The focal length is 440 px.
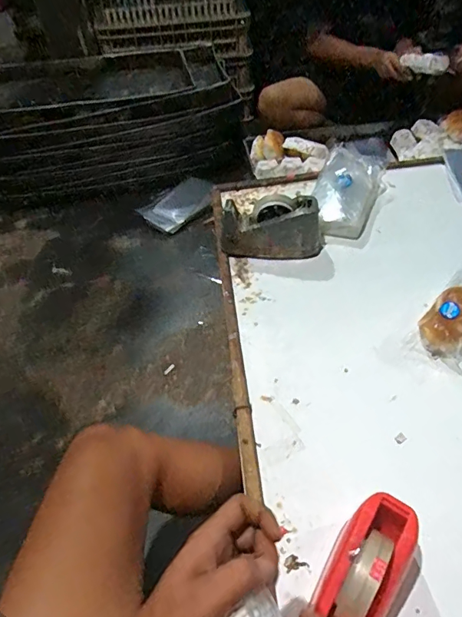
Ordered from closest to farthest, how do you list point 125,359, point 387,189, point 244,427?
1. point 244,427
2. point 387,189
3. point 125,359

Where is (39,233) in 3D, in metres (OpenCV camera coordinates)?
(-0.655, -0.257, 1.497)

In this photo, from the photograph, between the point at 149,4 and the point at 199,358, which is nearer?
the point at 199,358

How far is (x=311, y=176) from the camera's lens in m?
1.11

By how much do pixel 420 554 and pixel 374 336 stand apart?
34.3 cm

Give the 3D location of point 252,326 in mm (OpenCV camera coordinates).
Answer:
(41, 33, 819)

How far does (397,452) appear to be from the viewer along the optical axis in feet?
2.08

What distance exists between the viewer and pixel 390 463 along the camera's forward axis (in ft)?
2.05

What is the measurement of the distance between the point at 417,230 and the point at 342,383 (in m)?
0.44

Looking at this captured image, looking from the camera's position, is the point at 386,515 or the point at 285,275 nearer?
the point at 386,515

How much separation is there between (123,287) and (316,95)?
3.060 ft

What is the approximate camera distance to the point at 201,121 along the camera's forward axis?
151.8 cm

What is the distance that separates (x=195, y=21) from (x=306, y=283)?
128.3cm

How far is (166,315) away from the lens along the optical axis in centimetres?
127.2

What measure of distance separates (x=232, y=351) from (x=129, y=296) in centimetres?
64.0

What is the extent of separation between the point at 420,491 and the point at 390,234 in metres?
0.55

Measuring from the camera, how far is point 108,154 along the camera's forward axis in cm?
143.1

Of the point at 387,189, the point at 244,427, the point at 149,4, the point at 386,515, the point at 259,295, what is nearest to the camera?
the point at 386,515

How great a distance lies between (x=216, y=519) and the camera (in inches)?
12.81

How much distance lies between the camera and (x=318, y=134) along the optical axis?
5.250 feet

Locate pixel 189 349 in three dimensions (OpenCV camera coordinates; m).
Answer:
(-0.109, 0.110, 1.163)

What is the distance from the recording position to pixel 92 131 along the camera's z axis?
130.9cm

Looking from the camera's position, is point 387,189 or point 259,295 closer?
point 259,295
